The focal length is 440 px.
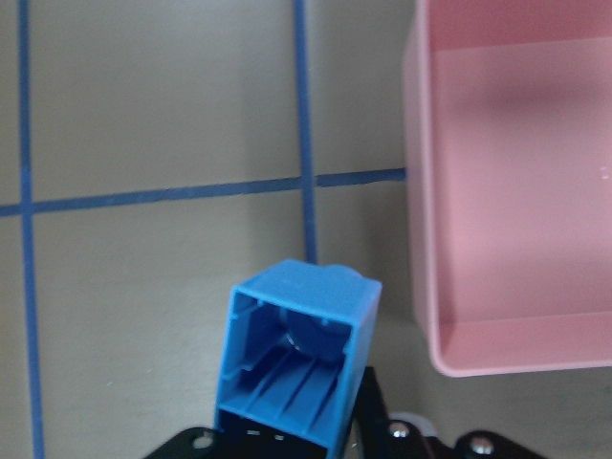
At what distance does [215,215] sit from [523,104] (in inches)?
10.38

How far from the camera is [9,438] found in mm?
375

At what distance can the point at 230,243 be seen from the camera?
0.37m

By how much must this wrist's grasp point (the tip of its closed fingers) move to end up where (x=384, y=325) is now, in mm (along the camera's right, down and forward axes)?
(50, 19, 201)

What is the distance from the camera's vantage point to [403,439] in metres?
0.11

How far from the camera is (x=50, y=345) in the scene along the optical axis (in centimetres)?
37.4

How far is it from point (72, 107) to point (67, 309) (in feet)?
0.56

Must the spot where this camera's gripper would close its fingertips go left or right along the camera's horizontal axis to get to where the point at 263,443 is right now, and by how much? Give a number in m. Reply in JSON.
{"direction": "left", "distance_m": 0.024}

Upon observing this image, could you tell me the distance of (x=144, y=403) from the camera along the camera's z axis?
370mm

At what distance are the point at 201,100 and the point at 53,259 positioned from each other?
183 millimetres

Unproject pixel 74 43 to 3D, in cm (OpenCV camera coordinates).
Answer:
(-19.7, -15.8, 37.2)

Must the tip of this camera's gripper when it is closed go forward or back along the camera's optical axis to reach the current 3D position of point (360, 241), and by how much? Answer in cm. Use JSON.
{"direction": "forward", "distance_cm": 20.2}

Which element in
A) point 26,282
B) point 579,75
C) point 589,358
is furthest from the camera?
point 26,282

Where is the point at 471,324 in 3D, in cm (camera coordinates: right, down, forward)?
(13.0, 7.4, 35.3)

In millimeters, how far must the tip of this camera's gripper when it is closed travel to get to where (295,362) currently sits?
20

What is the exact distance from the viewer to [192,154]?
1.207ft

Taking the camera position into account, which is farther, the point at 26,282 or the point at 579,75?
the point at 26,282

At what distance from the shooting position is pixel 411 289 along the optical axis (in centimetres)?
36.0

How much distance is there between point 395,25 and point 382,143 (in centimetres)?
9.6

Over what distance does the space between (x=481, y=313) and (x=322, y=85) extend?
224 mm

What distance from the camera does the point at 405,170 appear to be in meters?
0.36

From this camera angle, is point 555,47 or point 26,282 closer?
point 555,47

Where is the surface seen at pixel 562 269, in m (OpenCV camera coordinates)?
(0.202, 0.030, 0.352)

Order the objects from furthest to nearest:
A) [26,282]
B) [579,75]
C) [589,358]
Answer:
[26,282] → [579,75] → [589,358]

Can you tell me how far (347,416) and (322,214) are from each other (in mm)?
240

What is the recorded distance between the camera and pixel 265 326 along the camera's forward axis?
0.16 metres
